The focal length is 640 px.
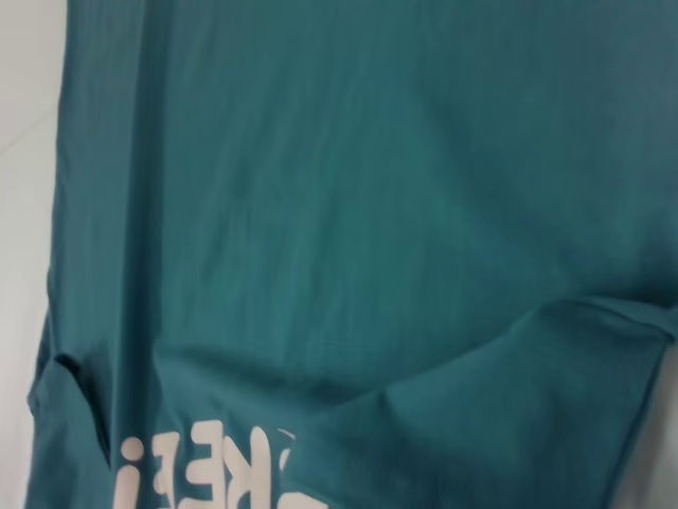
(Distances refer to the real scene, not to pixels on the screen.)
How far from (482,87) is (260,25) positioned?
0.177m

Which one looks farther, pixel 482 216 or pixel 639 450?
pixel 482 216

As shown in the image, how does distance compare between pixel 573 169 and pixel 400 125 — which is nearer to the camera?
pixel 573 169

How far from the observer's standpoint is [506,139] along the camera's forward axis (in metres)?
0.252

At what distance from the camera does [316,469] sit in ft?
0.758

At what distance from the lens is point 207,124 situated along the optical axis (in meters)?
0.408

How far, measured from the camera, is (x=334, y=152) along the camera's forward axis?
0.320 m

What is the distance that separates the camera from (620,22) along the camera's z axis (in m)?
0.229

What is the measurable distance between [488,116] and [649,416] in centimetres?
12.7

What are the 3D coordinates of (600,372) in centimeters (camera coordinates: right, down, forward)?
(8.0, 3.6, 20.4)

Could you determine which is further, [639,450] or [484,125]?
[484,125]

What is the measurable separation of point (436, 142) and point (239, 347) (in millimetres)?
153

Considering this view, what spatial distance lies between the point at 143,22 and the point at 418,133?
0.298m

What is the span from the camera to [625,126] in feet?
0.723

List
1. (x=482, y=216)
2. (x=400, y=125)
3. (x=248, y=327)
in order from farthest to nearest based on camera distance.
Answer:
(x=248, y=327)
(x=400, y=125)
(x=482, y=216)

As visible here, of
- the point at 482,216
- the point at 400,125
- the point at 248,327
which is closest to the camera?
the point at 482,216

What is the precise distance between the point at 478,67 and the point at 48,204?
45.3 centimetres

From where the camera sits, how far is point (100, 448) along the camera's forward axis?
16.56 inches

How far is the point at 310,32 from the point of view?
1.154ft

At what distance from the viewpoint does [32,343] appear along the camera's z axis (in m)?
0.559

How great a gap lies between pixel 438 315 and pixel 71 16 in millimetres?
520

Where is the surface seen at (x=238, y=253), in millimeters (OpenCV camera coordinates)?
(-60, -2, 360)

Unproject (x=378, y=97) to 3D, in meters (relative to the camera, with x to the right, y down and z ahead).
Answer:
(0.016, -0.076, 0.305)
